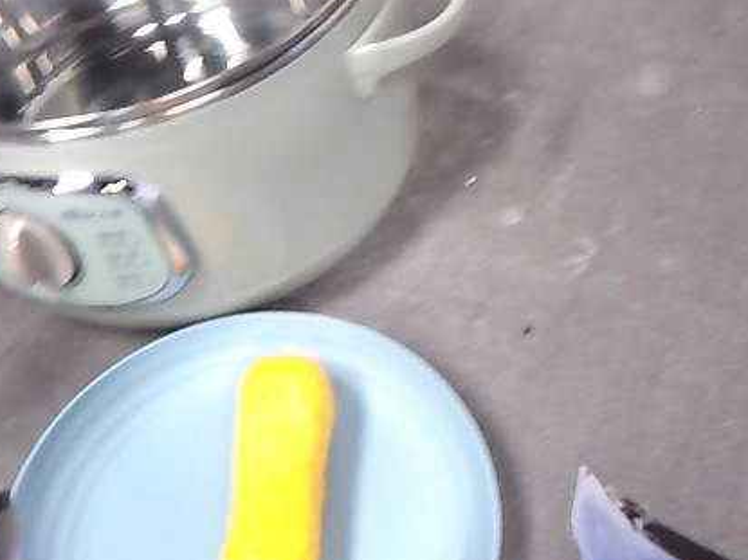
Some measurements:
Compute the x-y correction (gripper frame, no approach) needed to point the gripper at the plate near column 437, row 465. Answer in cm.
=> Right: 5.5 centimetres / down: 9.2 centimetres.
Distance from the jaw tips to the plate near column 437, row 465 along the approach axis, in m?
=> 0.180 metres.
